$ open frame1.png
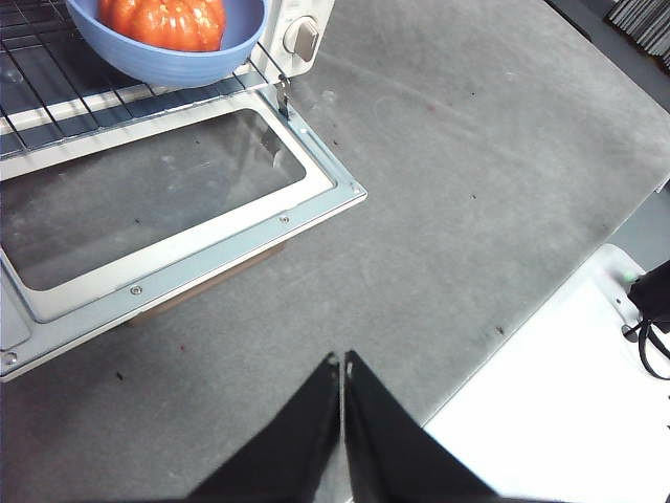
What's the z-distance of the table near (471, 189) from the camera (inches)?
The depth is 21.3in.
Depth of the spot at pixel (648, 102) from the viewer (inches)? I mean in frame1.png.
Close to 32.3in.
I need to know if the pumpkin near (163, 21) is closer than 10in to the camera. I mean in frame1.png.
No
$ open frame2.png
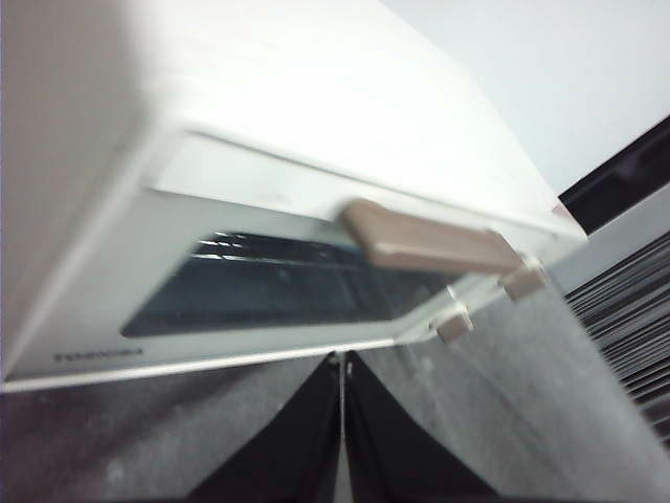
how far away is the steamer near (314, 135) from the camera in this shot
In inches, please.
The depth is 6.1in.
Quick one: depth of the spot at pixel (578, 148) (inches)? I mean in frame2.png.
It's roughly 53.9in from the lens.
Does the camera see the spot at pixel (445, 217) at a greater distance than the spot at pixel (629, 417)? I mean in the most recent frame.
No
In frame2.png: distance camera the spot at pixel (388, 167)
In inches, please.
The depth is 7.3in.
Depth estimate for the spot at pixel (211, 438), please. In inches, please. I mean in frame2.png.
Depth: 11.7in.
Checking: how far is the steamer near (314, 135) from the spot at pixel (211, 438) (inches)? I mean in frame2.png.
8.7in
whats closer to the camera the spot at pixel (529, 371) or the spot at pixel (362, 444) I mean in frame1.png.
It looks like the spot at pixel (362, 444) is nearer.
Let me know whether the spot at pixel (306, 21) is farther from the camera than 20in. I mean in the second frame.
No
